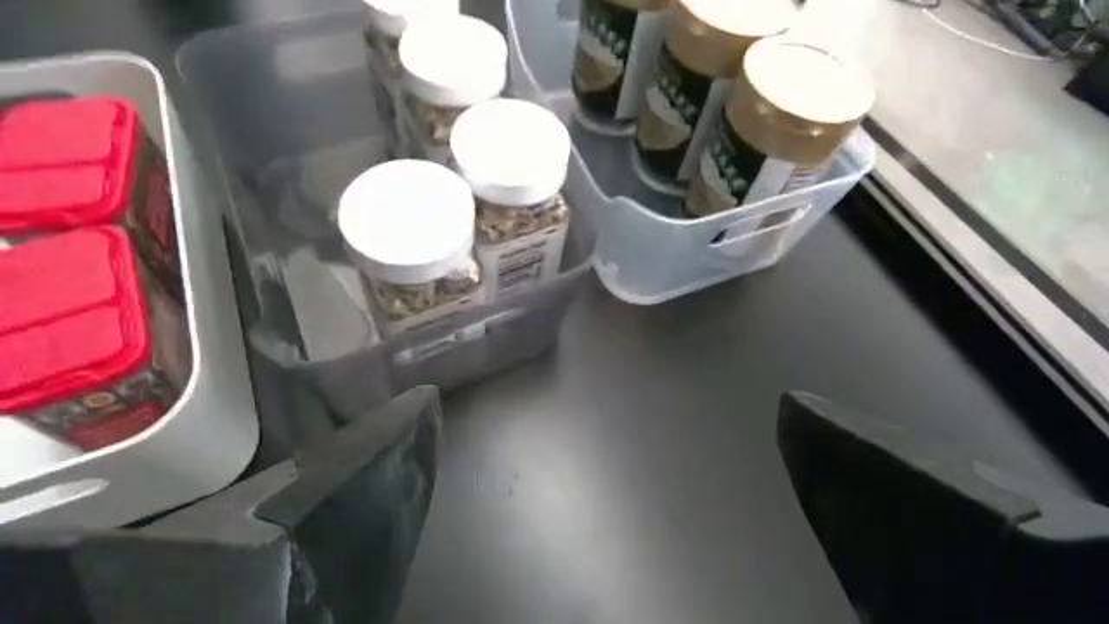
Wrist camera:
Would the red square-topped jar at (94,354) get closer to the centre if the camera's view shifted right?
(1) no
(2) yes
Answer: (1)
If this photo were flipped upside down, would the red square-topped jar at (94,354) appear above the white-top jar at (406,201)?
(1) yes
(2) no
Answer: (1)
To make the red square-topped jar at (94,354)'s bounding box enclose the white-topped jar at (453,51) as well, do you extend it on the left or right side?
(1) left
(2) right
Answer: (2)
